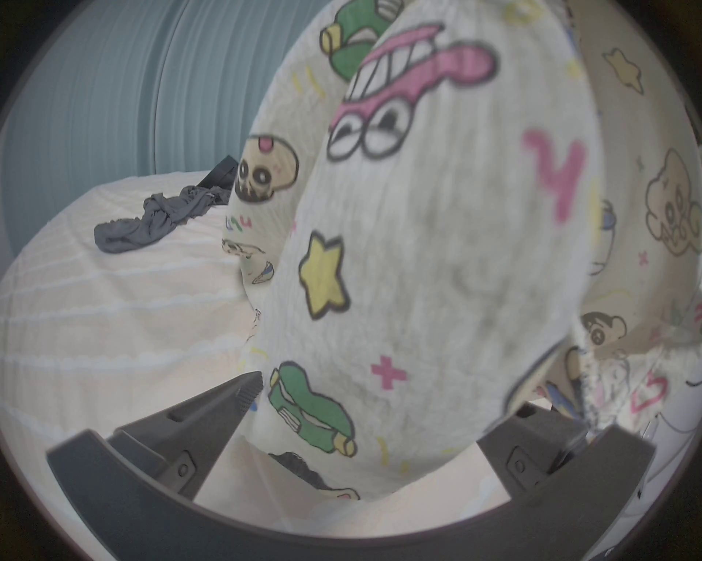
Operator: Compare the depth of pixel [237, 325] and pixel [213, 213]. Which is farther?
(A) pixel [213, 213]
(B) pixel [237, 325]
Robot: A
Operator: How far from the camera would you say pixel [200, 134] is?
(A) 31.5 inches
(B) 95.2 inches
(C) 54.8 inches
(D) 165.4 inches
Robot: A
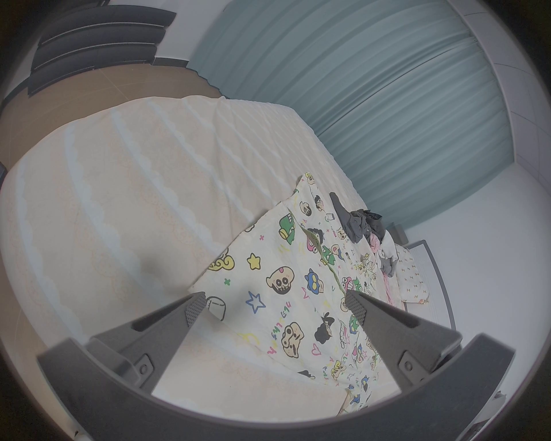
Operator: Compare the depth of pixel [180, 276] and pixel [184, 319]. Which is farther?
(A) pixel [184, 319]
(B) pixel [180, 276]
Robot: B
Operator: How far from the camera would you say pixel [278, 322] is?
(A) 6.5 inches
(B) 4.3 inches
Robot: A
